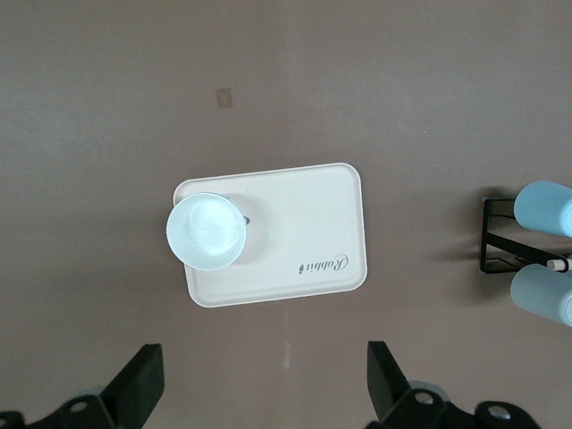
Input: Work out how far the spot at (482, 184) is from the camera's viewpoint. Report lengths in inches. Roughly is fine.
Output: Roughly 23 inches
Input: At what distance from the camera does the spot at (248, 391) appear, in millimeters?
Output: Roughly 632 millimeters
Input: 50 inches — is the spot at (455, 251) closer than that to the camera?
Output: Yep
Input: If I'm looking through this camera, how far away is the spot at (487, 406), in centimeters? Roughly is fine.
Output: Roughly 10 centimeters
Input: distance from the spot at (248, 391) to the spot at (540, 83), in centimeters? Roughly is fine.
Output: Roughly 73 centimeters
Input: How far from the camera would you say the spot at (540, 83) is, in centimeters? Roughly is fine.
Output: Roughly 56 centimeters
